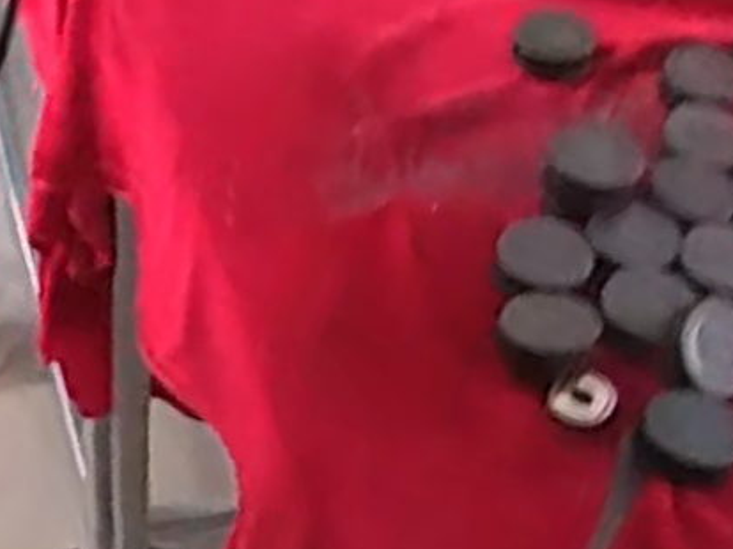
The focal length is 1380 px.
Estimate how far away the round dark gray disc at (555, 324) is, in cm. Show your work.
Edges: (496, 322), (602, 327)
Actual span ≈ 3.6 cm
Span in the image = √((602 − 496)² + (327 − 322)²) = 106 px
Distance from the camera = focal length × actual span / span in the image = 1380 × 3.6 / 106 = 46.9 cm
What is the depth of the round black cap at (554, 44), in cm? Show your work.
Edges: (511, 44), (598, 44)
Actual span ≈ 3.5 cm
Span in the image = 598 − 511 = 87 px
Distance from the camera = focal length × actual span / span in the image = 1380 × 3.5 / 87 = 55.5 cm
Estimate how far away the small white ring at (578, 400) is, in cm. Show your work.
Edges: (545, 400), (618, 400)
Actual span ≈ 2.4 cm
Span in the image = 618 − 545 = 73 px
Distance from the camera = focal length × actual span / span in the image = 1380 × 2.4 / 73 = 45.4 cm
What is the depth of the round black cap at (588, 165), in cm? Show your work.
Edges: (543, 161), (646, 161)
Actual span ≈ 3.8 cm
Span in the image = 646 − 543 = 103 px
Distance from the camera = focal length × actual span / span in the image = 1380 × 3.8 / 103 = 50.9 cm
